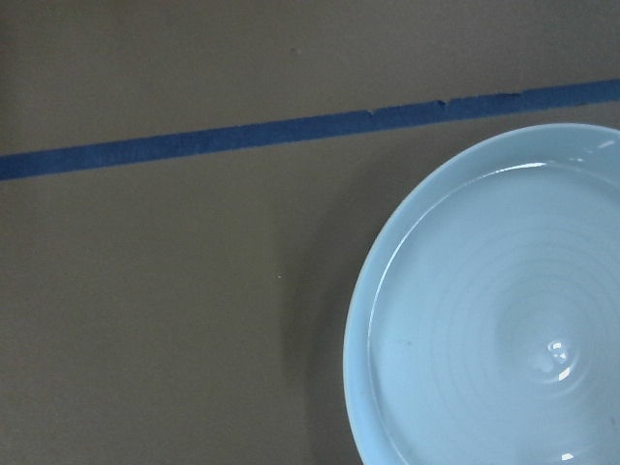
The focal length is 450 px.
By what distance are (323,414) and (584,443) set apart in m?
0.114

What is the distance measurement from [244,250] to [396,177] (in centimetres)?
7.1

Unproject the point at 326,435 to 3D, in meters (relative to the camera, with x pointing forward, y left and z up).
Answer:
(0.189, -0.007, -0.084)

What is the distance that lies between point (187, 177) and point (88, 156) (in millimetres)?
39

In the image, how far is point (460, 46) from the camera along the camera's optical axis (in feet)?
0.643

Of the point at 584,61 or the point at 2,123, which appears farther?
the point at 584,61

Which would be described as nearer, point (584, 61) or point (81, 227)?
point (81, 227)

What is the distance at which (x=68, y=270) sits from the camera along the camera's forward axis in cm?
17.9

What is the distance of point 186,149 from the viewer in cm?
18.4

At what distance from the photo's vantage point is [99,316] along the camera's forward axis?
18.0 cm

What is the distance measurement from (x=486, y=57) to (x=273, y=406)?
17.5 cm

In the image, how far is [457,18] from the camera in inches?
7.72

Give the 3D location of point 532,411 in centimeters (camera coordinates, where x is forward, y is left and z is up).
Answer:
(19.1, -9.4, -7.5)

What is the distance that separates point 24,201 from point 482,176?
18.5 cm

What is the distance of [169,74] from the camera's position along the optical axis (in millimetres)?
183

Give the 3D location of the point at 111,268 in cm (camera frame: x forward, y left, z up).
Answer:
(18.1, 8.0, -1.3)

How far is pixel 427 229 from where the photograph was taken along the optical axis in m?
0.186

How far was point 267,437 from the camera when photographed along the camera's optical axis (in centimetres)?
18.7

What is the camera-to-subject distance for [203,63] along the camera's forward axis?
0.185 meters

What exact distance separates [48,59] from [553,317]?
0.233 metres
